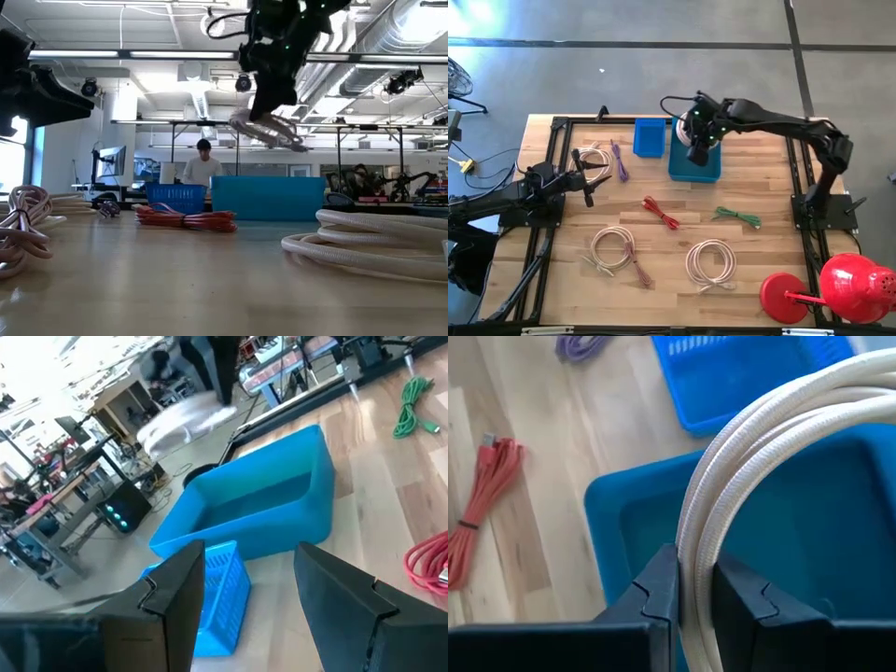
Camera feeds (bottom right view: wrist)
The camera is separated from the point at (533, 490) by 291mm.
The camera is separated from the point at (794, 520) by 269mm.
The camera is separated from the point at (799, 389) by 86mm.
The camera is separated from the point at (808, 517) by 269mm.
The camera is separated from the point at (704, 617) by 90mm.
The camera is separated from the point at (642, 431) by 295mm.
